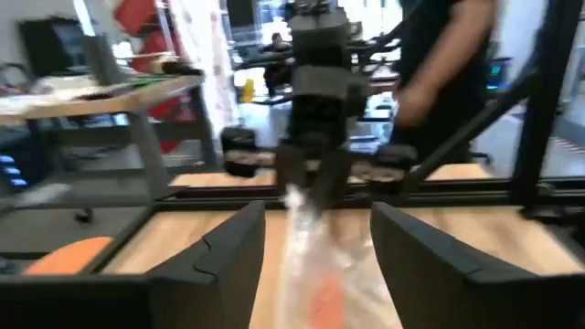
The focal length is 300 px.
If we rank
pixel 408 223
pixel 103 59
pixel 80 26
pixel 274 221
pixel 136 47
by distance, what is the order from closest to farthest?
pixel 408 223 < pixel 274 221 < pixel 103 59 < pixel 136 47 < pixel 80 26

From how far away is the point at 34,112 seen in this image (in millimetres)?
1089

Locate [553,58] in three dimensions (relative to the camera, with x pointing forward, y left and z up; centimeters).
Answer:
(42.3, -37.3, 15.6)

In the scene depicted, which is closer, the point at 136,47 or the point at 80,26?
the point at 136,47

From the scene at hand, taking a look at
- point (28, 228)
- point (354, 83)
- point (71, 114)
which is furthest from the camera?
point (28, 228)

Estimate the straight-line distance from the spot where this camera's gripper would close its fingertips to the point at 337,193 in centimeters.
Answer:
17.2

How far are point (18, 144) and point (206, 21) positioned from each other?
6.783 ft

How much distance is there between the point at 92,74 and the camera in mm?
1244

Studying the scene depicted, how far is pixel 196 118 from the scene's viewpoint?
1.782 metres

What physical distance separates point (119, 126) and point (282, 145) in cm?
188.1

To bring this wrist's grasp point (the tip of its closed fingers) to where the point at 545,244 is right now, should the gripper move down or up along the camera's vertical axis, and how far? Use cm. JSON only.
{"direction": "down", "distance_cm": 9.9}

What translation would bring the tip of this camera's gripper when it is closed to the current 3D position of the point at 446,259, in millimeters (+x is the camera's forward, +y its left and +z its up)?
(-45, -23, -1)

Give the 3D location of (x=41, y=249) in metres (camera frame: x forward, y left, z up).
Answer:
(1.963, 1.694, -0.550)

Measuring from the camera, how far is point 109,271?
1.600 ft

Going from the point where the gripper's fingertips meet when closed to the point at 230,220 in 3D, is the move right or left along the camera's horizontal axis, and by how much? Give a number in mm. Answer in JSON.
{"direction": "left", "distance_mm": 29}

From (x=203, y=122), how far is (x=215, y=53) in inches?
63.46

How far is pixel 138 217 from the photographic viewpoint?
24.08 inches

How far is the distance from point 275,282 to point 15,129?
3.362 m

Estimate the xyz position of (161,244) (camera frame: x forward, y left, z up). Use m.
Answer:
(0.543, 0.245, -0.143)

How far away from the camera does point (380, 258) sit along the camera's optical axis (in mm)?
94

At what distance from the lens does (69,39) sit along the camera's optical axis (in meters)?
3.644

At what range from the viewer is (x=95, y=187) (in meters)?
1.875

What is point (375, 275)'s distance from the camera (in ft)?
1.393

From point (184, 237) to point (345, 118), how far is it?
419 mm

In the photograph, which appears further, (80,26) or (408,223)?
(80,26)

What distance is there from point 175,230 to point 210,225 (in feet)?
0.227

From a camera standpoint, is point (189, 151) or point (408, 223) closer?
point (408, 223)
